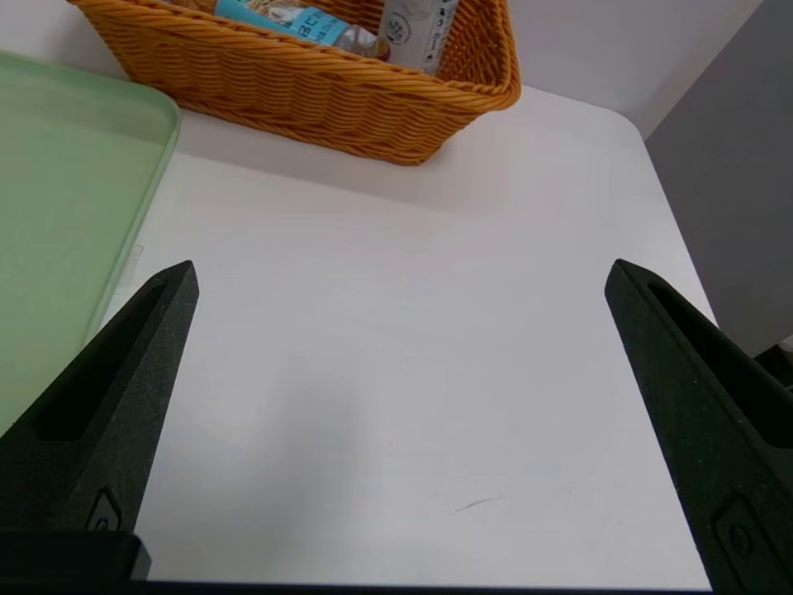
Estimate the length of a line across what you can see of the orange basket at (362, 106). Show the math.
True size ≈ 25.5 cm
Opposite edges: (137, 82), (519, 82)
Size in the image = 519 − 137 = 382 px
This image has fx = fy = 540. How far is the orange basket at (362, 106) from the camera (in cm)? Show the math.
Distance from the camera = focal length × true size ÷ size in the image = 540 × 25.5 ÷ 382 = 36.0 cm
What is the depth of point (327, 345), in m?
0.30
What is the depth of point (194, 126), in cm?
37.4
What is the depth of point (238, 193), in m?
0.35
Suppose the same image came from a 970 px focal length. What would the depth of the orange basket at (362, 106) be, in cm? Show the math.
Distance from the camera = focal length × true size ÷ size in the image = 970 × 25.5 ÷ 382 = 64.8 cm
